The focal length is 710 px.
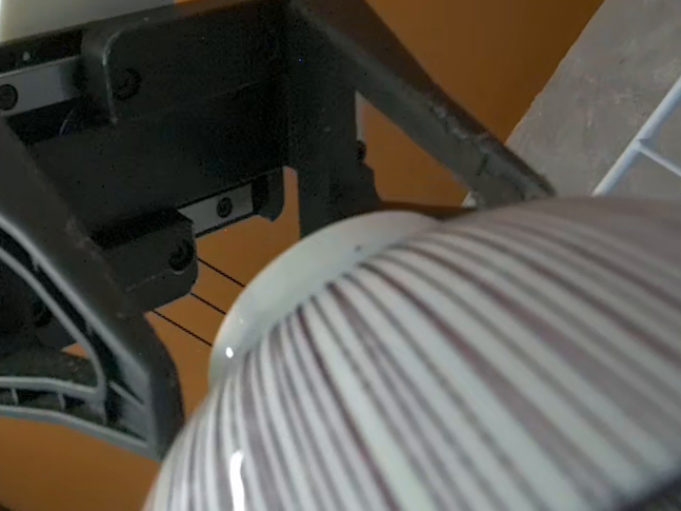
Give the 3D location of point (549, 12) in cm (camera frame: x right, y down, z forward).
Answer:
(17.6, -20.5, 67.9)

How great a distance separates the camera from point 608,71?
1.872ft

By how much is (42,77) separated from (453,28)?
574mm

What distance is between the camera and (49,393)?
12.3 centimetres

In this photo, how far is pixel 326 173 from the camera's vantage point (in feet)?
0.608

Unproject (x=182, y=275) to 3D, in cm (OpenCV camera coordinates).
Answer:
(-4.2, 0.5, 18.2)

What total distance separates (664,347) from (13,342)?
11.4 cm

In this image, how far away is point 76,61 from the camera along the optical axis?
15.0cm

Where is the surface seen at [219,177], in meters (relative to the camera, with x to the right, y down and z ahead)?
(-0.034, -0.020, 0.190)

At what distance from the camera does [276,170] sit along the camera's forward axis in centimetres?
20.4

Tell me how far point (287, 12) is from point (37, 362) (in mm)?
100

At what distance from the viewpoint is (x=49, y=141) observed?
152mm

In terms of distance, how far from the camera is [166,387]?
9.8 cm

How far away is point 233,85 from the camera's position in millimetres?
174

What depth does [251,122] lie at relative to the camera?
190 mm
